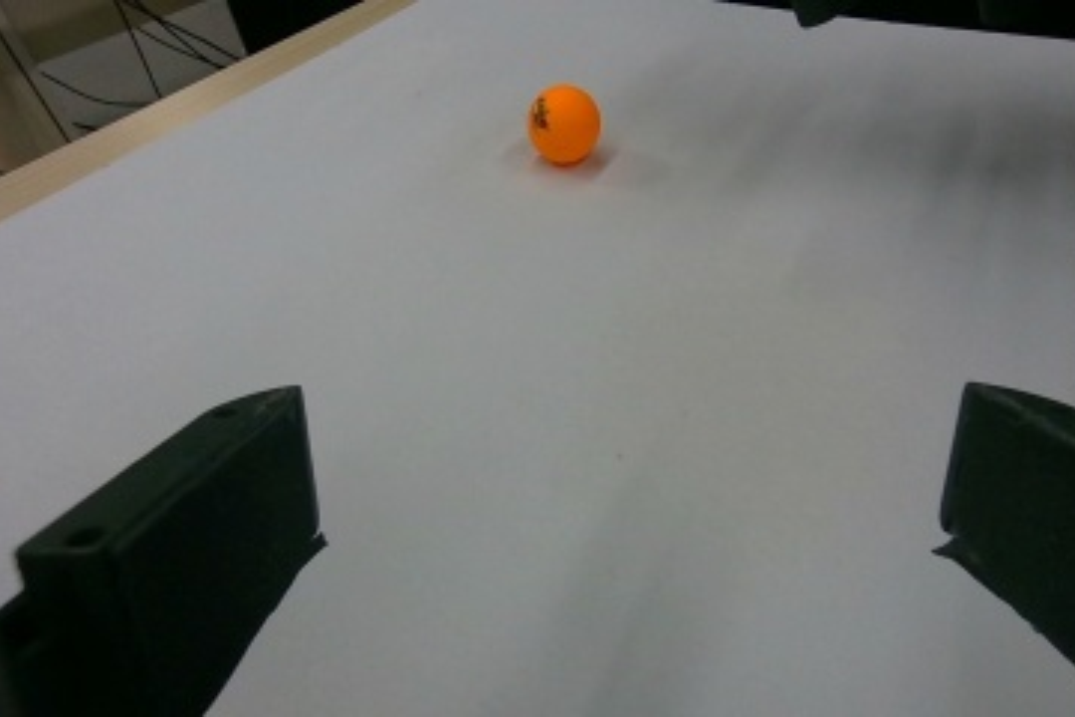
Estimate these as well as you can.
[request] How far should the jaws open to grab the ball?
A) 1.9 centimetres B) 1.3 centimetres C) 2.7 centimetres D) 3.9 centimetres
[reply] D
